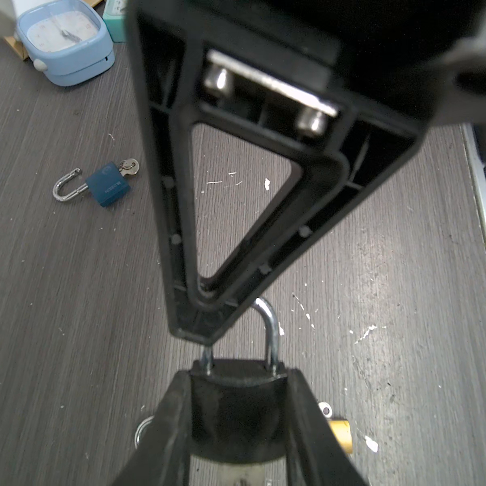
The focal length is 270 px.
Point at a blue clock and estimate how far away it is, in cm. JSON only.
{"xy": [62, 34], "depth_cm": 32.7}
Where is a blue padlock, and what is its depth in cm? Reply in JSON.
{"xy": [106, 184], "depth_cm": 28.5}
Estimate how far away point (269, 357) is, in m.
0.094
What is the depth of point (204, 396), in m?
0.088
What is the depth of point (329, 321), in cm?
24.6
